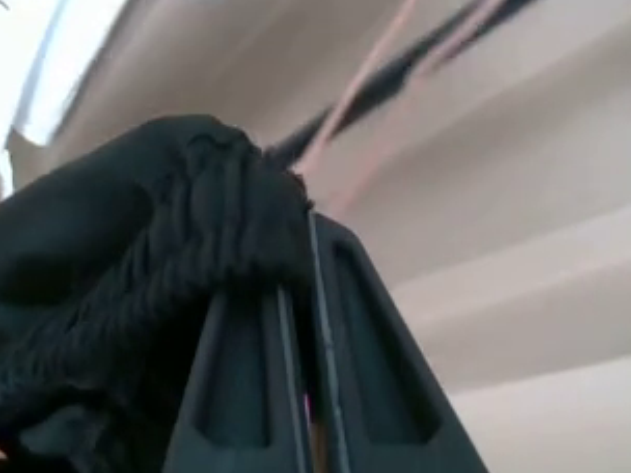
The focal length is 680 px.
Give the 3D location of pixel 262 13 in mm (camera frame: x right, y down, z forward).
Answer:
(-61, -248, 763)

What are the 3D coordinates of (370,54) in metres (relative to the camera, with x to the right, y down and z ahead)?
(0.049, -0.169, 0.650)

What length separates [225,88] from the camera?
0.848 m

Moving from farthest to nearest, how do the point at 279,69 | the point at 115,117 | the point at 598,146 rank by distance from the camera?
the point at 115,117 → the point at 279,69 → the point at 598,146

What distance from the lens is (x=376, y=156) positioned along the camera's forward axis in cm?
75.7

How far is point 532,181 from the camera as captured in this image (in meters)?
0.646

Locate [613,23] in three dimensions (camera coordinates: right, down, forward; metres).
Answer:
(0.228, -0.164, 0.559)

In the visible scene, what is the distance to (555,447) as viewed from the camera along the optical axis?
31.31 inches

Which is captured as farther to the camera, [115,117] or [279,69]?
[115,117]

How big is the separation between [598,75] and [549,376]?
0.318 m

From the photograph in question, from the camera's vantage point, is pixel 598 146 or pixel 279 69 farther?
pixel 279 69

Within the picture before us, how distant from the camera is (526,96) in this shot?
0.624m

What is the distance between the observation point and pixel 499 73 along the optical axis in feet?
2.068

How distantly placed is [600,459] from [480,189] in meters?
0.338

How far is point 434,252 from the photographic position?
745 millimetres

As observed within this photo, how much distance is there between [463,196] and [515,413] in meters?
0.275

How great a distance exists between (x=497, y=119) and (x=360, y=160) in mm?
174

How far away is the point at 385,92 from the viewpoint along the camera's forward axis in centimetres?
40.5

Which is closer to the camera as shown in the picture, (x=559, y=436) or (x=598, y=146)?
(x=598, y=146)

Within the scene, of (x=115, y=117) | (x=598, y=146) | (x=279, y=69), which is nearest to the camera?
(x=598, y=146)

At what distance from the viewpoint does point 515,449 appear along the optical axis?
0.835 metres

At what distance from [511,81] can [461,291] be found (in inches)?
9.28

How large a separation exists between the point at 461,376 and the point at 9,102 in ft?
1.996
